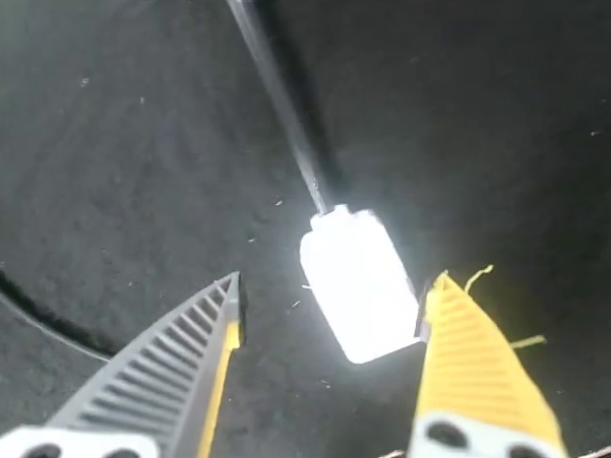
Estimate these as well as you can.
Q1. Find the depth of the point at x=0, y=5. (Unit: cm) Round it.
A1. About 14 centimeters.

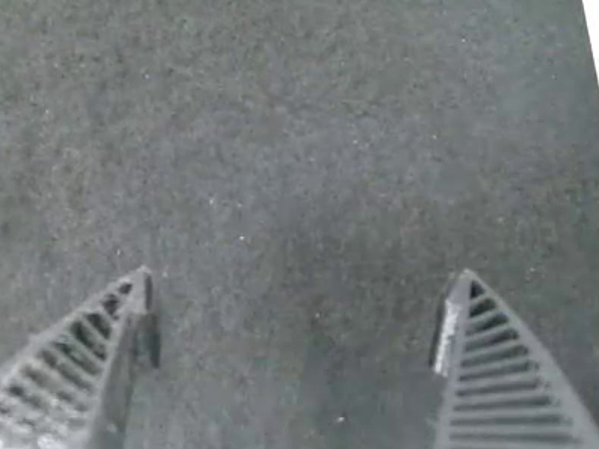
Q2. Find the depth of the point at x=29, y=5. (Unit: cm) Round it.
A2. About 18 centimeters.

